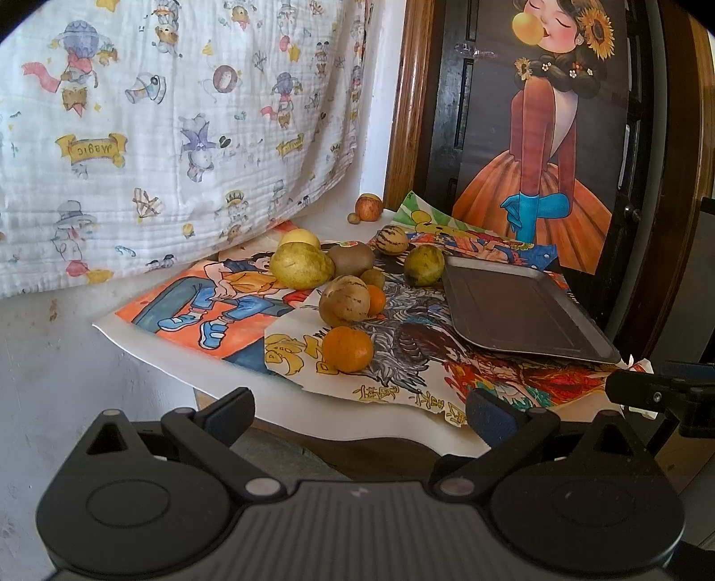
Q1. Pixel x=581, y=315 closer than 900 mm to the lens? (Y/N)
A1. Y

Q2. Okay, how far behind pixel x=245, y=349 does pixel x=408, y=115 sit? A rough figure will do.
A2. 492 mm

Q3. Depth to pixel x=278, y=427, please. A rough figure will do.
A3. 195 mm

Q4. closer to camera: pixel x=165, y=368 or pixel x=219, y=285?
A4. pixel x=165, y=368

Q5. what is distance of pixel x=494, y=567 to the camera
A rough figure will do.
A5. 36 mm

